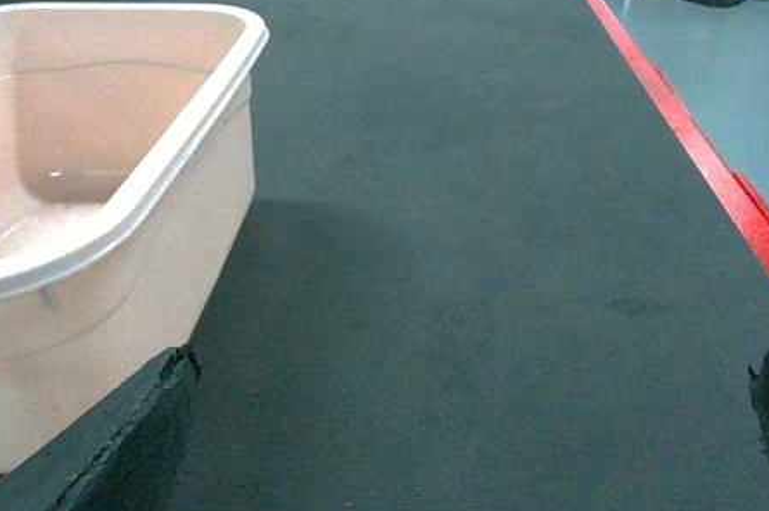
Q: With 5.7 cm more along my pointing direction, would I still be short of the box at (16,335)?
A: yes
Q: The box at (16,335) is to the right of the end effector, true?
A: no
